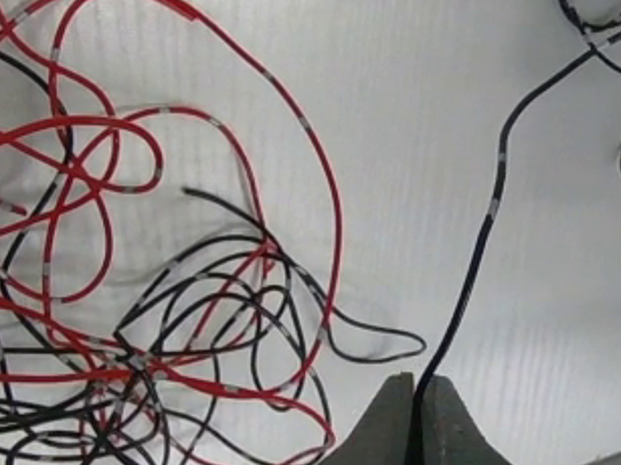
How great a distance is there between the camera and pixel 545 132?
26.0cm

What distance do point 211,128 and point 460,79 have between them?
78mm

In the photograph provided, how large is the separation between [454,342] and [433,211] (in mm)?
55

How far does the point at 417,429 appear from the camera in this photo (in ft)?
0.354

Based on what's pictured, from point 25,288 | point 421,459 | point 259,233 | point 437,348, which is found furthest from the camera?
point 437,348

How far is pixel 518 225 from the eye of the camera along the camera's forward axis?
27.1 cm

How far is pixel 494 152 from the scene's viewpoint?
0.835 feet

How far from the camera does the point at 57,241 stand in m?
0.204

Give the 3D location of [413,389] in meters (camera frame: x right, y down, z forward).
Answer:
(0.016, 0.026, 0.127)

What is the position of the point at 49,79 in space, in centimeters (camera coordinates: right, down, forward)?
(-5.9, -3.4, 19.0)

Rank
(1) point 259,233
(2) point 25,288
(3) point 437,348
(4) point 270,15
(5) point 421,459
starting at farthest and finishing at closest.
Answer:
(3) point 437,348 → (1) point 259,233 → (4) point 270,15 → (2) point 25,288 → (5) point 421,459

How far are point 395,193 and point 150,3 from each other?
9.0 centimetres

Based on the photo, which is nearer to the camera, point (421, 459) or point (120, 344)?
point (421, 459)

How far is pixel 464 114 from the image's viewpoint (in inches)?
9.60

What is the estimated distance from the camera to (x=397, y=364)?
10.65 inches

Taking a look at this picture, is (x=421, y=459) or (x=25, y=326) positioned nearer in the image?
(x=421, y=459)

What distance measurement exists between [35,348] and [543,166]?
0.169 metres

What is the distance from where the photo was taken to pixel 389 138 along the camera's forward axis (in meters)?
0.235

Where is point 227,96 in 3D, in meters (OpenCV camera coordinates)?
(-0.022, -0.035, 0.210)

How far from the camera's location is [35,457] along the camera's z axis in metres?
0.223

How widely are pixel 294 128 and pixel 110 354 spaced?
8.0cm

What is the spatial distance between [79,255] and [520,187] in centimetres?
14.4
